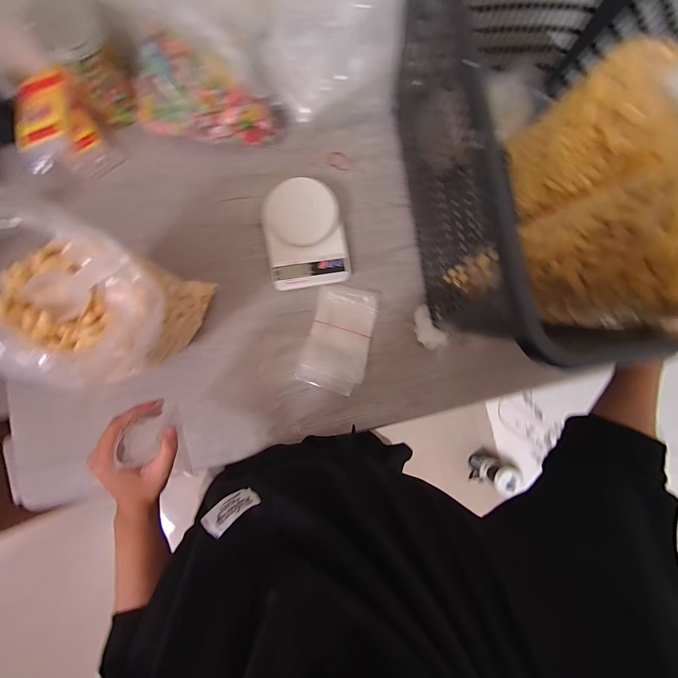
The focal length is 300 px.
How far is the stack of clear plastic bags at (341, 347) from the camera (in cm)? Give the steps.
Endpoints: (356, 288), (324, 389)
True size ≈ 17.7 cm
Size in pixels = √((356 − 324)² + (389 − 288)²) = 106 px
Distance = focal length × true size ÷ size in pixels = 300 × 17.7 ÷ 106 = 50.1 cm
